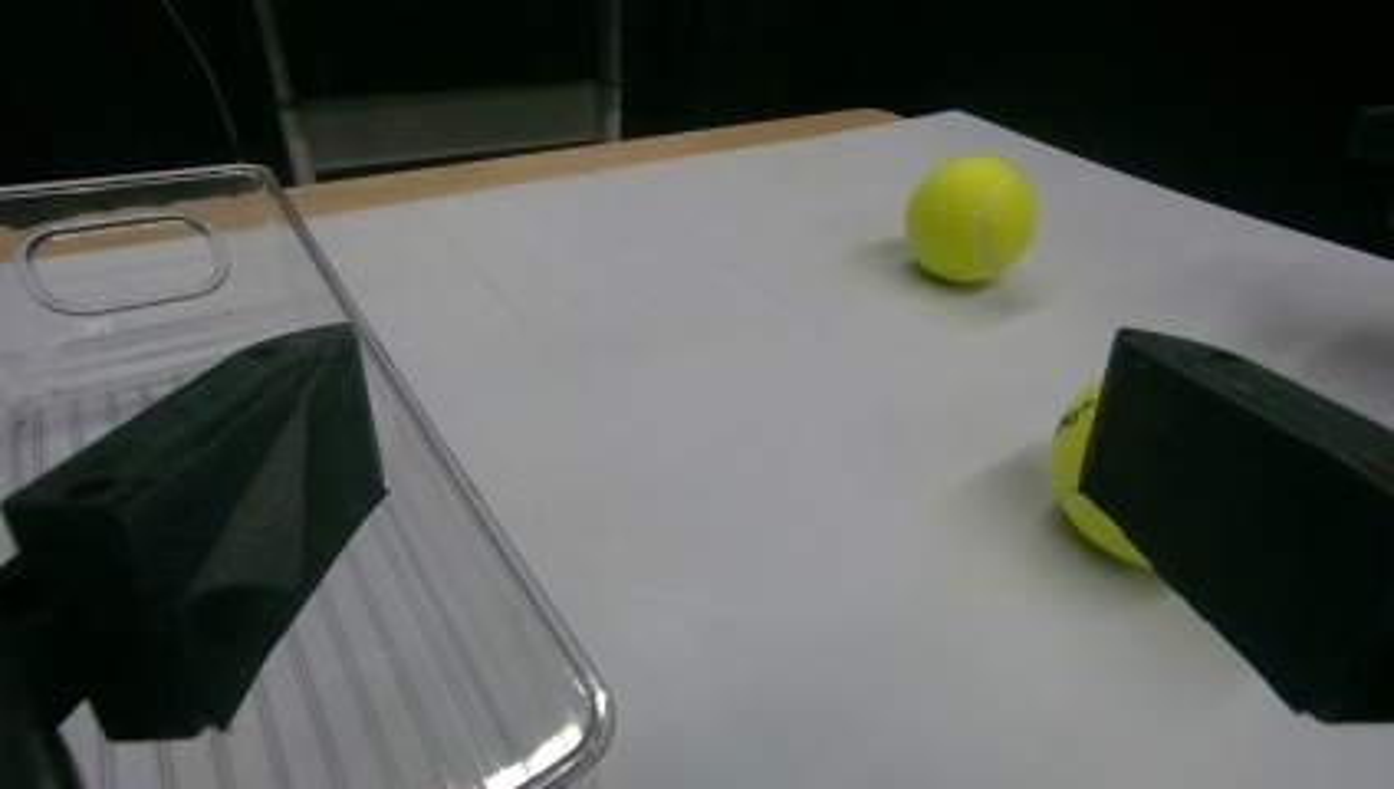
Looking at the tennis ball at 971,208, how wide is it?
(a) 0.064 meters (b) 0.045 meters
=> (a)
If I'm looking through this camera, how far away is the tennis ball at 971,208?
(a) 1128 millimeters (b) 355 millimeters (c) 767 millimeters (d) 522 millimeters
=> (b)
